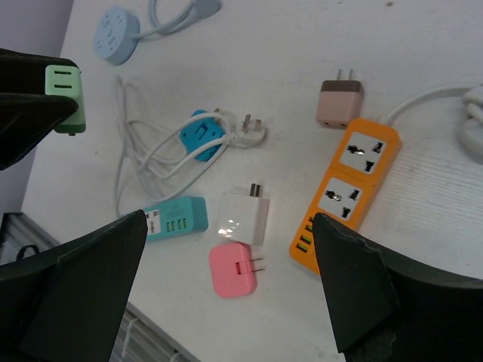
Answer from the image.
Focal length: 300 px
Query: To head to the orange power strip, should the green USB charger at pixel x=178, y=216 move down or up in the image?
A) up
B) down
Result: A) up
Query: In image coordinates, is the orange power strip located right or left of the pink plug adapter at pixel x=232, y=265?
A) right
B) left
Result: A) right
Query: would the green USB charger travel farther from the camera or closer to it on its way to the green rectangular plastic charger plug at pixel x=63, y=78?
A) closer
B) farther
Result: A) closer
